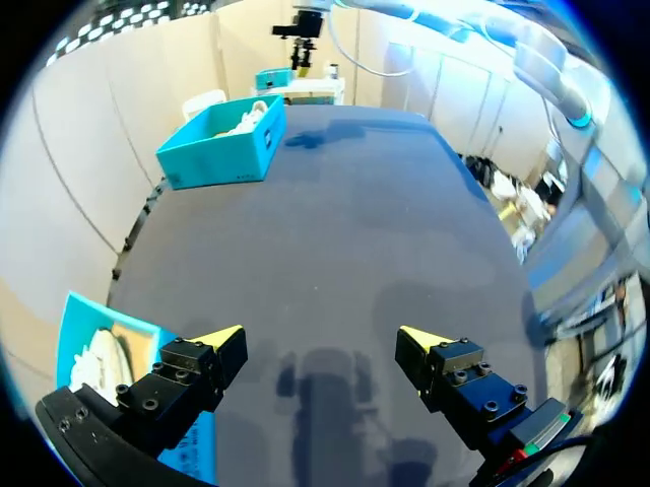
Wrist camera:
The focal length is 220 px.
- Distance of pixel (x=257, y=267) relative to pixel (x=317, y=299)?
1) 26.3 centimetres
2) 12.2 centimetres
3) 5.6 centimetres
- 2
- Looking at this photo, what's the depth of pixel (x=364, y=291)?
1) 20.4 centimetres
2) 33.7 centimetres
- 2
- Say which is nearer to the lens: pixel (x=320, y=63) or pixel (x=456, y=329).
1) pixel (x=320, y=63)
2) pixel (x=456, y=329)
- 2
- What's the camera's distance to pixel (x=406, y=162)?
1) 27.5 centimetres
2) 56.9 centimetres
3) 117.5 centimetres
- 2
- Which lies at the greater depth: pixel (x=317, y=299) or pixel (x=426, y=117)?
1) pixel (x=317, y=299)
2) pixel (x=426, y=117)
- 2
